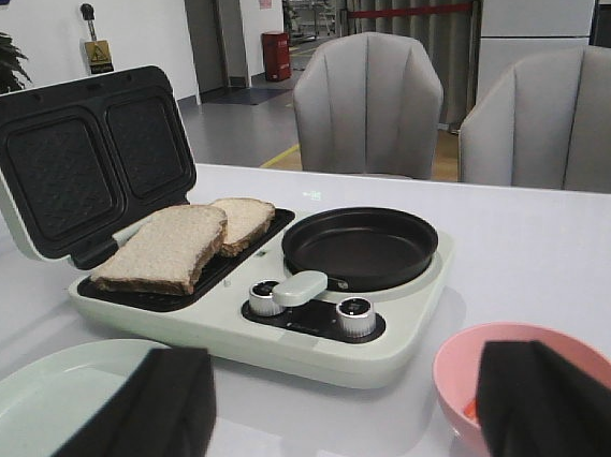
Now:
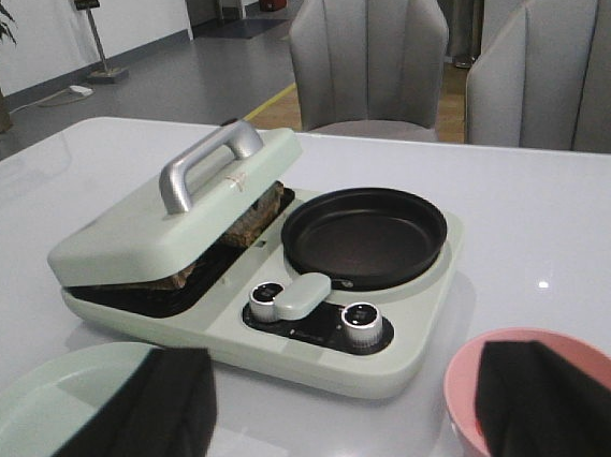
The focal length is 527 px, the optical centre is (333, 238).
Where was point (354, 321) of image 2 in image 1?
[349, 312]
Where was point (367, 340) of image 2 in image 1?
[360, 331]
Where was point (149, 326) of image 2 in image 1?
[151, 320]
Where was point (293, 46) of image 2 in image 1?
[297, 104]
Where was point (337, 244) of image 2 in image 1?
[334, 254]
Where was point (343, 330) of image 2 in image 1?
[337, 323]
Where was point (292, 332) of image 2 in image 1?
[289, 324]
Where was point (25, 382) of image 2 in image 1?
[27, 373]
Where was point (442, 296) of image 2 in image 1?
[433, 298]
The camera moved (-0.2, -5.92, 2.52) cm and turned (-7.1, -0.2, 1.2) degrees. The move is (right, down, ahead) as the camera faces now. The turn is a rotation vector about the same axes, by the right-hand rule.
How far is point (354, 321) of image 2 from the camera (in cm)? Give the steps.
In image 1: (349, 312)
Lens distortion: small
Corrected for the turn = (349, 312) rotated by (7.1, 0.2, -1.2) degrees = (352, 246)
Disparity in y = 246 - 321 = -75 px
Pixels from centre = 246 - 238 = 8 px
Depth = (focal length * move down - pixels from centre * move ahead) / disparity = (527 * (-5.92) - 8 * 2.52) / (-75) = (-3119.84 - 20.16) / (-75) = -3140 / (-75) = 41.9 cm
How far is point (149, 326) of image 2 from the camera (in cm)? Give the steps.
In image 1: (151, 320)
Lens distortion: small
Corrected for the turn = (151, 320) rotated by (7.1, 0.2, -1.2) degrees = (156, 258)
Disparity in y = 258 - 326 = -68 px
Pixels from centre = 258 - 238 = 20 px
Depth = (focal length * move down - pixels from centre * move ahead) / disparity = (527 * (-5.92) - 20 * 2.52) / (-68) = (-3119.84 - 50.4) / (-68) = -3170.24 / (-68) = 46.6 cm
